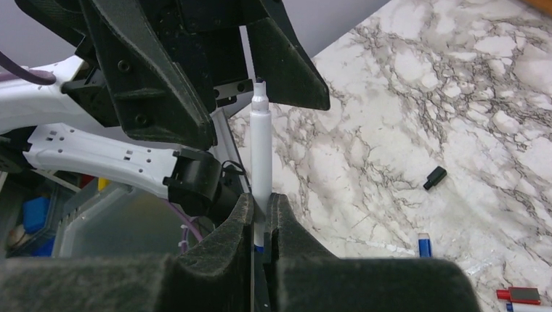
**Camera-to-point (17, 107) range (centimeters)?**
roughly 34.3 cm

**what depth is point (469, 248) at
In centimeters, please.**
roughly 34.8 cm

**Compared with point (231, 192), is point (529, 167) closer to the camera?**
yes

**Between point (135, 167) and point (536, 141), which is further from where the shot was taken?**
point (135, 167)

